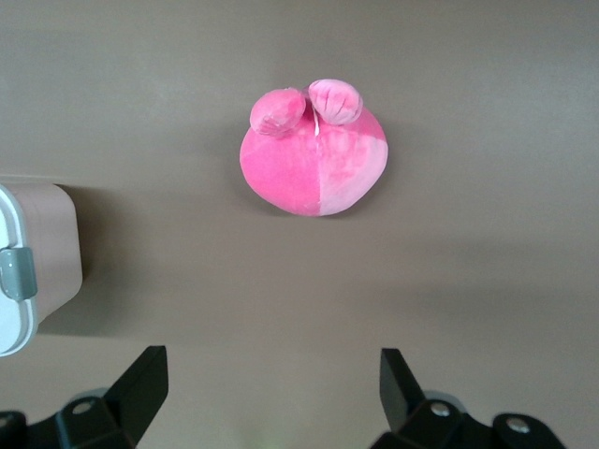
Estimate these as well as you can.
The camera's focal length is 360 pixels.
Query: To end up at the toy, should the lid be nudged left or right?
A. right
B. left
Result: A
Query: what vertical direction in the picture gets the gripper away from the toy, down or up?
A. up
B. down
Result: B
